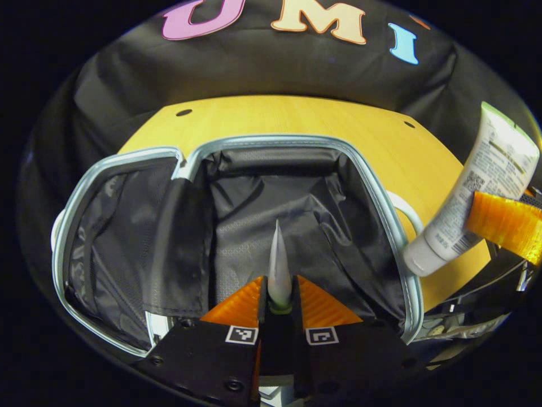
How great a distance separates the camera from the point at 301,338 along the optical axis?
58mm

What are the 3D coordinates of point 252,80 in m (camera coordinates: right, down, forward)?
(-0.073, -0.473, 0.479)

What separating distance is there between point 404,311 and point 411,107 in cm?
96.8

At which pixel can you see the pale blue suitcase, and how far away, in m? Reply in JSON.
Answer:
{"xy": [238, 141], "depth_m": 0.229}

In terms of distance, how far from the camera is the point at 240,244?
0.203 metres

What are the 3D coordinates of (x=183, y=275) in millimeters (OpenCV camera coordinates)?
(-78, 71, 135)

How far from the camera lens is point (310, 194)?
0.246m

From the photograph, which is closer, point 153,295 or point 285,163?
point 153,295

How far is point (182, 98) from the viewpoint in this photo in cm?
48.6

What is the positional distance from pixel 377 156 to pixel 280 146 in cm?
25.3

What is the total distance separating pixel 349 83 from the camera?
0.494m

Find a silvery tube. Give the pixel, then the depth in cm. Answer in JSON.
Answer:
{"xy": [278, 263], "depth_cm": 11.8}

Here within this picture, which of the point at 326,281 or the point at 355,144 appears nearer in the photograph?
the point at 326,281

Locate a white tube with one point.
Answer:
(478, 183)

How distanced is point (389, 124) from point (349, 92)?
212 mm

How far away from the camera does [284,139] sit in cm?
23.0

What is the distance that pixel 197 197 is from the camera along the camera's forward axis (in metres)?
0.190

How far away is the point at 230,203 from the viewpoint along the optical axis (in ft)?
0.774

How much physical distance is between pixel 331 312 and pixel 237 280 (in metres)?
0.122

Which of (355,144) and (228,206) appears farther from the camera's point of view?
(355,144)
